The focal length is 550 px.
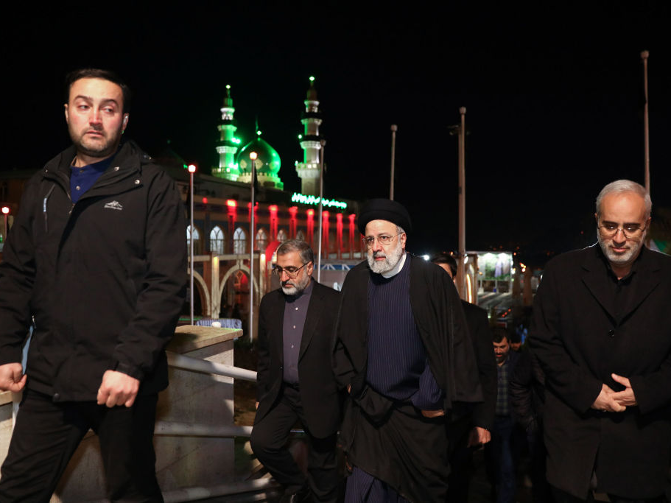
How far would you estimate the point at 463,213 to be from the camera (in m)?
18.5

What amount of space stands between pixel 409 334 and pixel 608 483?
4.03 feet

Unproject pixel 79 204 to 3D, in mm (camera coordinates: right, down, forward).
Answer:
(-1021, -188, 2191)

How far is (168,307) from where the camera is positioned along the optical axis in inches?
83.8

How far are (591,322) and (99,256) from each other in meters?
2.34

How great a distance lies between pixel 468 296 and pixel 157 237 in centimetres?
2597

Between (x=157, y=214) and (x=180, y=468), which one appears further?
(x=180, y=468)

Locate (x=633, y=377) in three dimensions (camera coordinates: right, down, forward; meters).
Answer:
(1.44, 0.61, 2.65)

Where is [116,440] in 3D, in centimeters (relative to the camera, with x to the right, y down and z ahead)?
(-86, 74, 216)

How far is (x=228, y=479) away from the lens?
417 centimetres

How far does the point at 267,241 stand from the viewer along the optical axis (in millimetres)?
39923

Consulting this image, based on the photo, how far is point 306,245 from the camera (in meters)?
4.44

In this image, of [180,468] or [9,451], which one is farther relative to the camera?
[180,468]

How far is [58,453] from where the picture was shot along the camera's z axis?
7.05ft

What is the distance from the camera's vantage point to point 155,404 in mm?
2288

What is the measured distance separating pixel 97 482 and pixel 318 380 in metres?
1.56

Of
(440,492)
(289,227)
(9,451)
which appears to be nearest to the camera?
(9,451)

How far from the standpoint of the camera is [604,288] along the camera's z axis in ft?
9.19

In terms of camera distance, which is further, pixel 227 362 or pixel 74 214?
pixel 227 362

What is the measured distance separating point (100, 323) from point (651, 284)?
2553mm

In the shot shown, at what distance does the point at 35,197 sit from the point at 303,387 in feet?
7.53

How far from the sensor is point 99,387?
82.7 inches

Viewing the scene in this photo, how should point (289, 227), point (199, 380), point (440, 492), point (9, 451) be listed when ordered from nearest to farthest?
1. point (9, 451)
2. point (440, 492)
3. point (199, 380)
4. point (289, 227)
